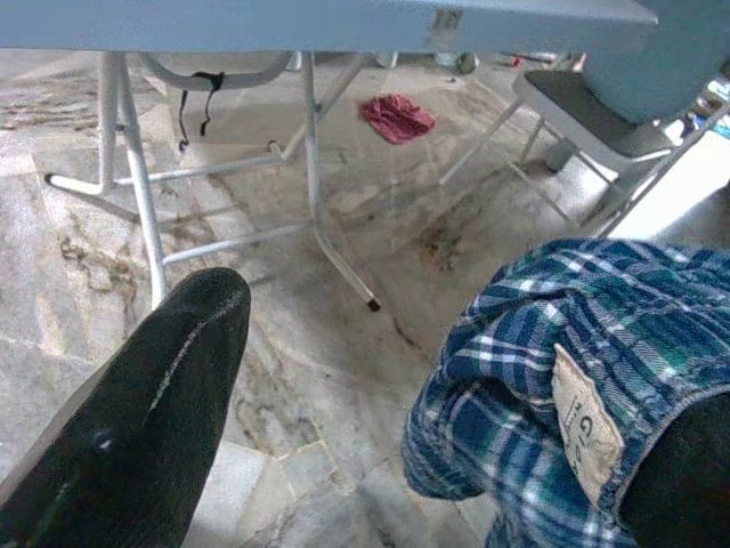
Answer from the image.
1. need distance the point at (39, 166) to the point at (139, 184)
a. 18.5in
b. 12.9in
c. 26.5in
a.
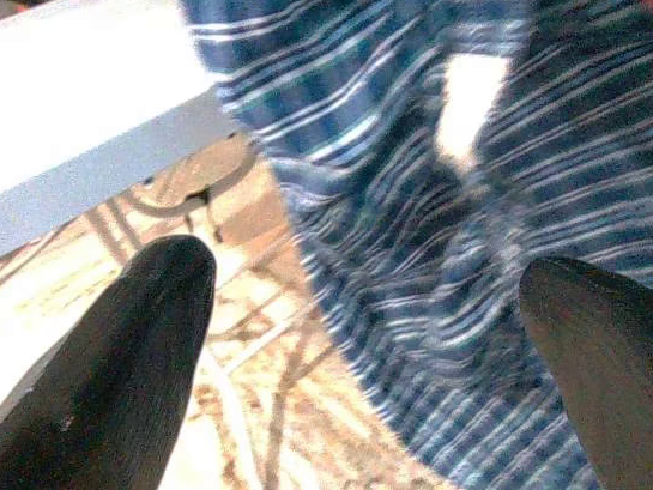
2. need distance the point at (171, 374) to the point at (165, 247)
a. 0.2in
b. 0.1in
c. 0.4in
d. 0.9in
d.
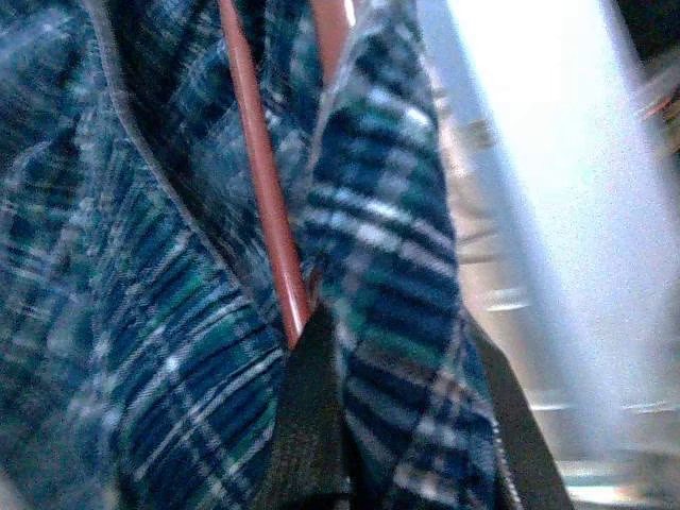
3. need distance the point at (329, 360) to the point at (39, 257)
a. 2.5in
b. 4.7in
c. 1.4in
b.
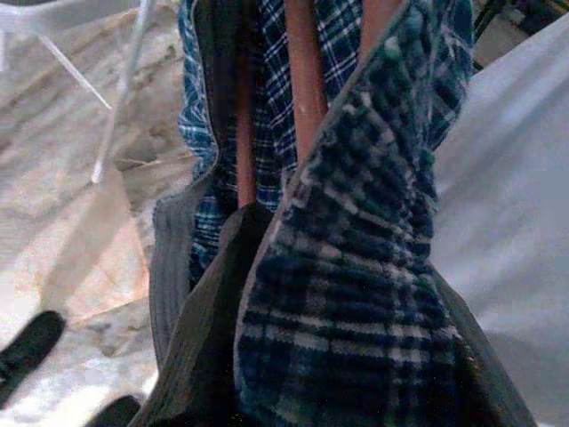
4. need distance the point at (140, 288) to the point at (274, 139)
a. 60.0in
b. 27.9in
b.
